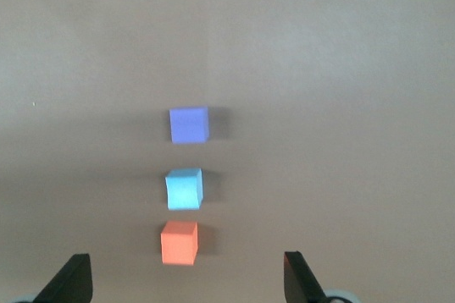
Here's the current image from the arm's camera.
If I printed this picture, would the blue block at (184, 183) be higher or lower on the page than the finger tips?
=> In the picture, the blue block at (184, 183) appears higher than the finger tips.
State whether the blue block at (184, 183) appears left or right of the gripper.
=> Going by the photo, left.
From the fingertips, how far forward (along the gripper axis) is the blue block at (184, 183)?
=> About 437 millimeters.
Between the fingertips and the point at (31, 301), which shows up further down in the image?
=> The point at (31, 301) is further down in the image.
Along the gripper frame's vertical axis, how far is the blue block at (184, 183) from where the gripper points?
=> It's 74 millimeters down.
